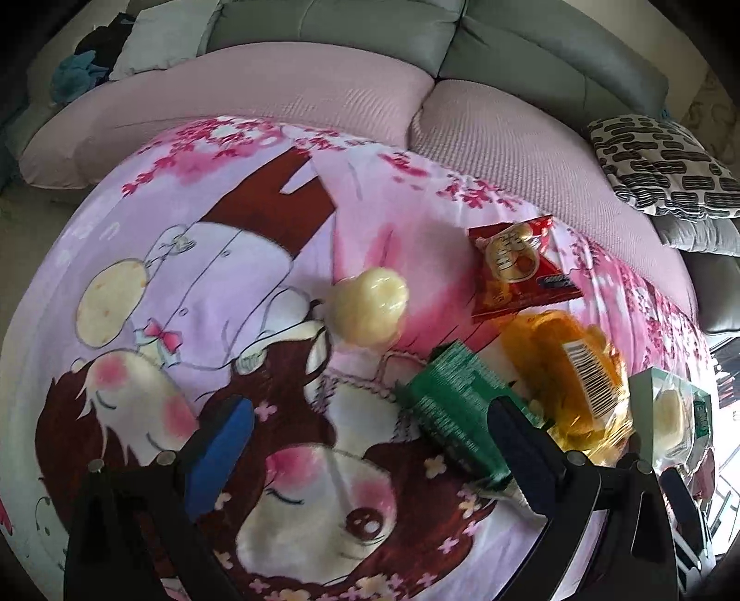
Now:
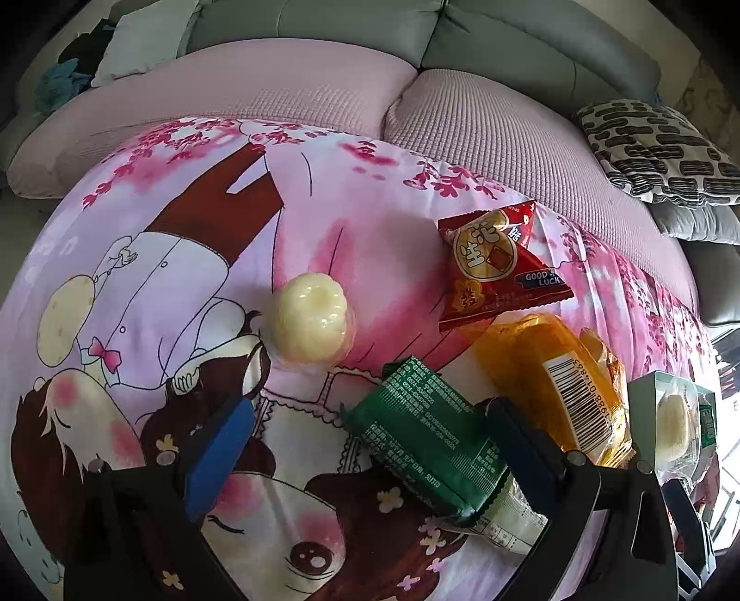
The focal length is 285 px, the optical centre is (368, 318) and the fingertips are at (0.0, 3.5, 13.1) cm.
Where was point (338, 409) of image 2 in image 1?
[393, 386]
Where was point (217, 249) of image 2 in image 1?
[279, 243]
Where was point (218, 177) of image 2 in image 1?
[269, 177]
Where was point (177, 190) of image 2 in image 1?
[228, 186]
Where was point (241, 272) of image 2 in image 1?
[302, 264]
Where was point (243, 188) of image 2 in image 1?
[296, 189]
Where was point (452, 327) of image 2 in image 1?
[483, 320]
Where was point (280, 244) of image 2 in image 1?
[337, 242]
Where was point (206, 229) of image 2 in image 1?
[265, 224]
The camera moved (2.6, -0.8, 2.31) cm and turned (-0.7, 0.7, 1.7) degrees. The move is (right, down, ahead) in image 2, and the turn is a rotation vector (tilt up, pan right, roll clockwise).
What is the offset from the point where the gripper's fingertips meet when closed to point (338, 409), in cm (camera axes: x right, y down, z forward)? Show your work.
Match in image 1: (393, 386)
Lens distortion: small
Without the rotation = (393, 386) rotated by (0.7, -0.7, -1.7) degrees = (391, 382)
Disparity in x = 391 - 338 = 53 px
Pixels from centre = 391 - 368 = 23 px
Depth = (focal length × move right - pixels from centre × move ahead) / disparity = (285 × 2.6 - 23 × 2.31) / 53 = (741 - 53.13) / 53 = 687.87 / 53 = 13.0 cm
Right of the camera ≈ -1.4 cm
Down from the camera ≈ 4.3 cm
Offset = (right, down, depth) - fingertips = (-1.4, 4.3, 13.0) - (0.0, 3.5, 13.1) = (-1.4, 0.8, -0.1) cm
Between the fingers? yes
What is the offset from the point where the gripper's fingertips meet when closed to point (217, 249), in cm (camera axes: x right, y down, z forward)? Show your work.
Match in image 1: (279, 243)
Lens distortion: too large to triangulate
Estimated depth ≈ 13.9 cm
Right of the camera ≈ -8.4 cm
Down from the camera ≈ -3.8 cm
Offset = (right, down, depth) - fingertips = (-8.4, -3.8, 13.9) - (0.0, 3.5, 13.1) = (-8.4, -7.3, 0.8) cm
Between the fingers? no
